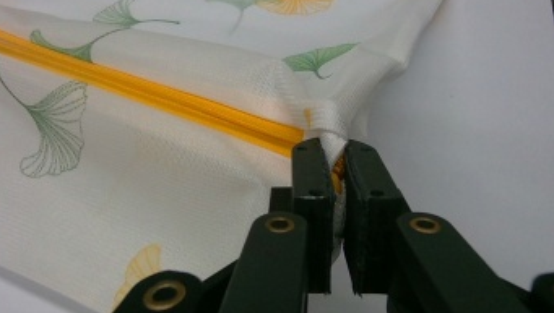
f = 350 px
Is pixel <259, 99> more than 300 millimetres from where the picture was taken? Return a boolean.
false

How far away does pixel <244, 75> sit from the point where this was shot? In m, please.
0.138 metres

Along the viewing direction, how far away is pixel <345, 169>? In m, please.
0.095 metres

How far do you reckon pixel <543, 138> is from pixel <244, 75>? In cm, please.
14.9 centimetres

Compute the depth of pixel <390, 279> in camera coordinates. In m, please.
0.075 metres

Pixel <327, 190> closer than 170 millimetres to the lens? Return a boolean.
true

